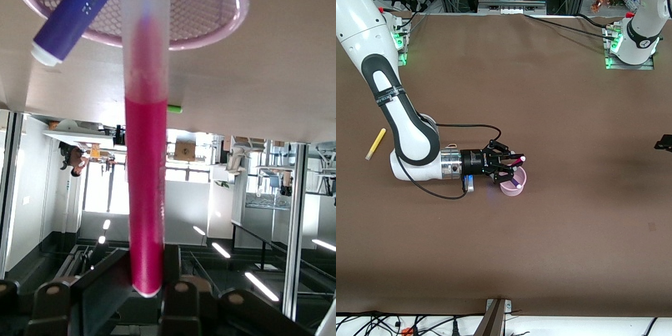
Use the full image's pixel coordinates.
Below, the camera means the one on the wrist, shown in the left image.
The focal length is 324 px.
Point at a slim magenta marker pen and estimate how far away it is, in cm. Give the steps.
Position in the image: (146, 145)
Edges: (126, 140), (166, 140)
Apparent size = 166 - 126 = 40 px
Physical size: about 1.4 cm
Distance = focal length * physical size / apparent size = 324 * 1.4 / 40 = 11.3 cm
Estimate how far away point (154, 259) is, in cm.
13.0
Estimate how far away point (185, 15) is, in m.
0.167
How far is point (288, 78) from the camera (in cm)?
49.7
